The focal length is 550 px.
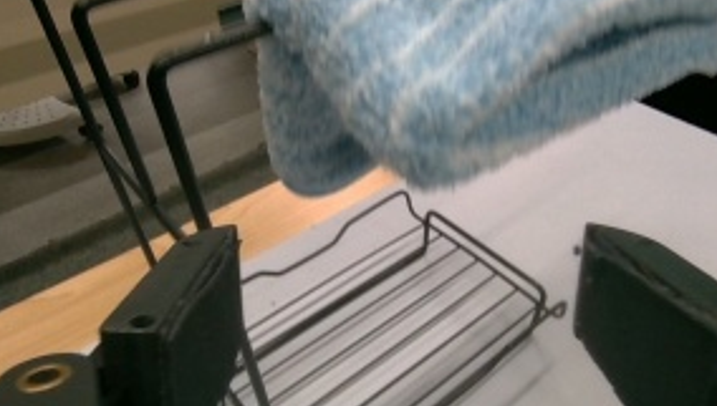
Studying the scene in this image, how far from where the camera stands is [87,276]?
45.4 cm

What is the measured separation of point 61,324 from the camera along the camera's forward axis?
1.363 ft

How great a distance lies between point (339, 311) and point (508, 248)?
0.150 metres

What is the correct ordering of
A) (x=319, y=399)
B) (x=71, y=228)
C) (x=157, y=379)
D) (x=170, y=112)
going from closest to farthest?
1. (x=157, y=379)
2. (x=170, y=112)
3. (x=319, y=399)
4. (x=71, y=228)

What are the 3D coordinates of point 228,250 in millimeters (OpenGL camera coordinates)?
(-23, -8, -95)

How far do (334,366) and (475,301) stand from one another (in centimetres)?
11.7

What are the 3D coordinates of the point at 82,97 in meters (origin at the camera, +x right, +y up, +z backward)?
(-0.110, 0.042, -0.218)

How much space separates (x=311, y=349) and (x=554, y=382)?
16.1 cm

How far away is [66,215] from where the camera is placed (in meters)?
1.432

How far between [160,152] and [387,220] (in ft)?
4.335

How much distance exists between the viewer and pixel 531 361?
36.2cm

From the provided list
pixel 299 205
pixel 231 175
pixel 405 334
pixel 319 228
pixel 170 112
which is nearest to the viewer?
pixel 170 112

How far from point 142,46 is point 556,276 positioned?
1.242 m

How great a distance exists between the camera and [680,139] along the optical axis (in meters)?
0.561

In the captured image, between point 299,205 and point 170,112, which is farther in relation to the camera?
point 299,205

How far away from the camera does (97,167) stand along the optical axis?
1.588 m

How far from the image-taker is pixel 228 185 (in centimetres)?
151.5

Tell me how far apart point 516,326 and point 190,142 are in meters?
1.459

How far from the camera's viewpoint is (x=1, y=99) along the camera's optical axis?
47.72 inches

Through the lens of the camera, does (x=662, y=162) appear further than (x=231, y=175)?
No

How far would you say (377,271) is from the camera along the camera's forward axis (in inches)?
16.87

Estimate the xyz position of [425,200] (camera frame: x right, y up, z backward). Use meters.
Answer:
(0.060, 0.002, -0.496)

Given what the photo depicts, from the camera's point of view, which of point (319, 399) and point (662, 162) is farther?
point (662, 162)
